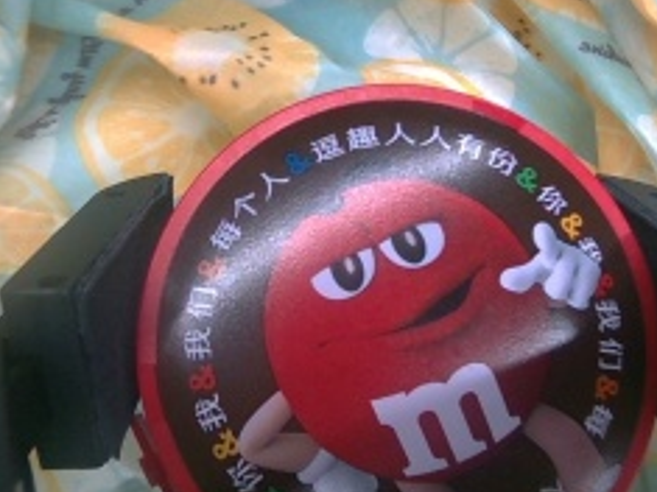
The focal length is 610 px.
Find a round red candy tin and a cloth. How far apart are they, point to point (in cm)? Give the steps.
Round red candy tin: at (398, 339), depth ≈ 8.0 cm
Cloth: at (65, 37), depth ≈ 14.8 cm
Difference across the image ≈ 9.7 cm
Depth difference = 14.8 - 8.0 = 6.8 cm
Distance = sqrt(difference across the image^2 + depth difference^2) = sqrt(9.7^2 + 6.8^2) = 11.8 cm
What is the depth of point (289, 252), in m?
0.081
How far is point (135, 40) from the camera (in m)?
0.133
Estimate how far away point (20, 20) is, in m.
0.129
